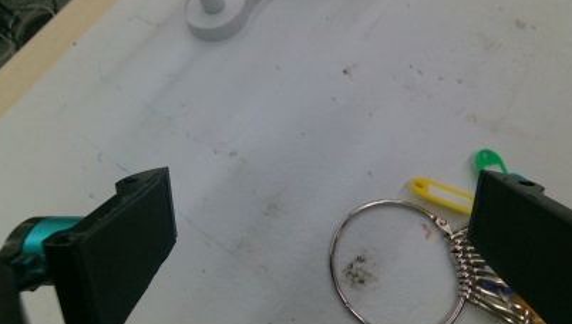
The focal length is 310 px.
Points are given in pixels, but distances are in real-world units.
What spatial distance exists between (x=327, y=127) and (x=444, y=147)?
3.41 inches

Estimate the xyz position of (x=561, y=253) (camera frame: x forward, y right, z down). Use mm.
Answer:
(64, 58, 19)

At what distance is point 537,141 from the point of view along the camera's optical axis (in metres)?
0.216

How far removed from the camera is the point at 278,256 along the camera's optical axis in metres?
0.214

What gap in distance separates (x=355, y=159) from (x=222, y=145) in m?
0.104

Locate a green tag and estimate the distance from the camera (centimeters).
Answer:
(490, 161), 21.4 centimeters

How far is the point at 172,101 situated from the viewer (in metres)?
0.268

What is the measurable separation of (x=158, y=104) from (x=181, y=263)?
137 millimetres

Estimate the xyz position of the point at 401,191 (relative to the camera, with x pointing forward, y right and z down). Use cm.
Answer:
(21.7, 8.2, 2.1)

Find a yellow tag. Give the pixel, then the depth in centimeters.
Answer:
(440, 193), 21.1 centimeters

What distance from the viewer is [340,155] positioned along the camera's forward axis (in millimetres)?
232

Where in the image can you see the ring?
(397, 263)

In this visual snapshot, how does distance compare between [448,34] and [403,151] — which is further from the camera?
[448,34]

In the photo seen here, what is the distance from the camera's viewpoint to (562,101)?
8.76 inches

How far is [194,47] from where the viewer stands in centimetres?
28.5

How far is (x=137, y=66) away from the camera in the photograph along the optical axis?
0.286 m

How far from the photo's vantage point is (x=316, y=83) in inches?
10.06

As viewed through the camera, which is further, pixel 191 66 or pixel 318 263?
pixel 191 66

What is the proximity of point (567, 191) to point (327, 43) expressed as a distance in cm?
20.5
